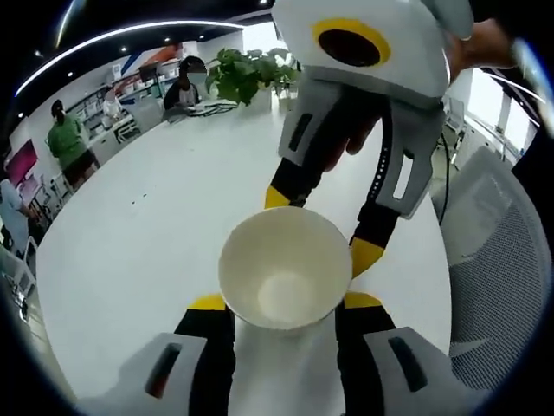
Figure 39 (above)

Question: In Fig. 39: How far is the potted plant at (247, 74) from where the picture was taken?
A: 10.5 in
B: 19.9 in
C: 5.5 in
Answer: B

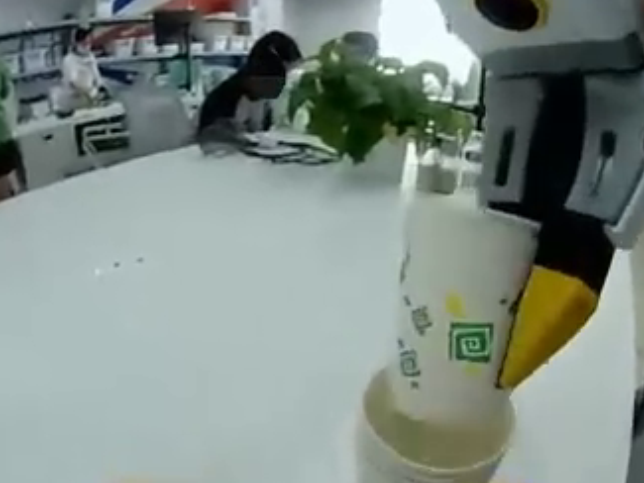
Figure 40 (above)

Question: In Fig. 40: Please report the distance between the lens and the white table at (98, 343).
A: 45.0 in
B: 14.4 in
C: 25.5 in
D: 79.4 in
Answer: B

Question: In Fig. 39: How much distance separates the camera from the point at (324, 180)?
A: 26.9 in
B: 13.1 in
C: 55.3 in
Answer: B

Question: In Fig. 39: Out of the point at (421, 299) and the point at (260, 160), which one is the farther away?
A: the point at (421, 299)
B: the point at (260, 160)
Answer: B

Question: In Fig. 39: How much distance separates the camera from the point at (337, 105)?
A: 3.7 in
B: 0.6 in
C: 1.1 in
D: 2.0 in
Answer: A

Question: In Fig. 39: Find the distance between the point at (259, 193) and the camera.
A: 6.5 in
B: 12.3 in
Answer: B

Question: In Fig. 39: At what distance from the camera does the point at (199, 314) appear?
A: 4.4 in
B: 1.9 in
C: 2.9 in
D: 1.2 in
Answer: C

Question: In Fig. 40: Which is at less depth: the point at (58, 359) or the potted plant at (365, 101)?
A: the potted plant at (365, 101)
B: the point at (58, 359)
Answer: B

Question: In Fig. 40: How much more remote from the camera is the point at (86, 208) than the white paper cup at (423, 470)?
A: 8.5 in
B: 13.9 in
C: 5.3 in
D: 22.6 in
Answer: D

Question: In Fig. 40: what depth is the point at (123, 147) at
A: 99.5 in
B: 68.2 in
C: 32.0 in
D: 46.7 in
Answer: A

